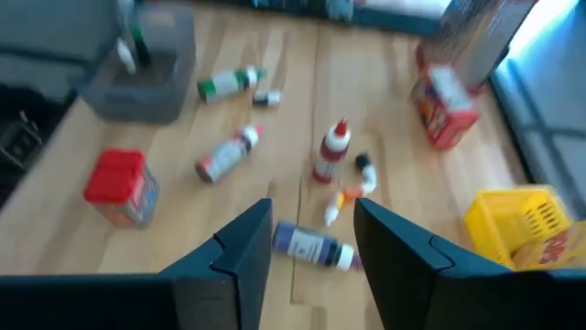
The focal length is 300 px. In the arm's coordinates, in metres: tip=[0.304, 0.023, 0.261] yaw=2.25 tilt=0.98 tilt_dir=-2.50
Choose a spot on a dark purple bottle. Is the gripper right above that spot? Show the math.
Dark purple bottle: pixel (311, 247)
Spot straight below the gripper: (286, 321)
Gap right in the image ≈ 0.026 m
Gap up in the image ≈ 0.073 m
Image right, in the arm's axes = (cos(yaw), sin(yaw)) = (cos(2.25), sin(2.25)) = (-0.628, 0.778)
Image up, in the arm's axes = (-sin(yaw), cos(yaw)) = (-0.778, -0.628)
Move = gap right · image right + gap up · image up = 0.026 · (-0.628, 0.778) + 0.073 · (-0.778, -0.628) = (-0.073, -0.026) m
New position = tip + move = (0.304, 0.023) + (-0.073, -0.026) = (0.231, -0.003) m
Distance to move = √((-0.073)² + (-0.026)²) = 0.077 m
Lined up (within 0.02 m)? 0.077 ≥ 0.02, so no
